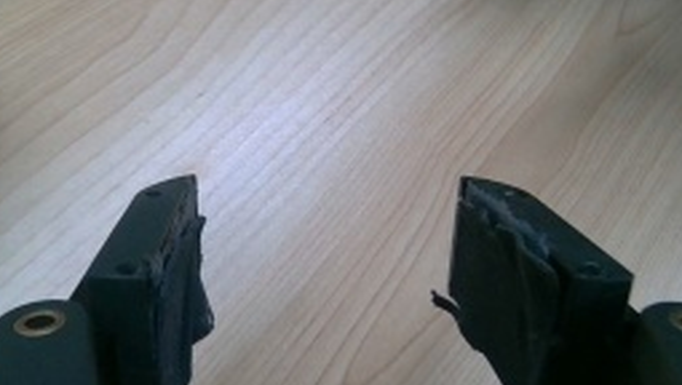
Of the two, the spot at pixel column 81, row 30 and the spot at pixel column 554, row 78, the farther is the spot at pixel column 554, row 78.
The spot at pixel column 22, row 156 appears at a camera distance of sixteen centimetres.
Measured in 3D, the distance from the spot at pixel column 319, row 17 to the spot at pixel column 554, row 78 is nine centimetres.
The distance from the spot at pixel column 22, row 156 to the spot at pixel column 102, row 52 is four centimetres.
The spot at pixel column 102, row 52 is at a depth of eighteen centimetres.
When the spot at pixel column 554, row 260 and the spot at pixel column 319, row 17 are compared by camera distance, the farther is the spot at pixel column 319, row 17.
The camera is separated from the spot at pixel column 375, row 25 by twenty-two centimetres.
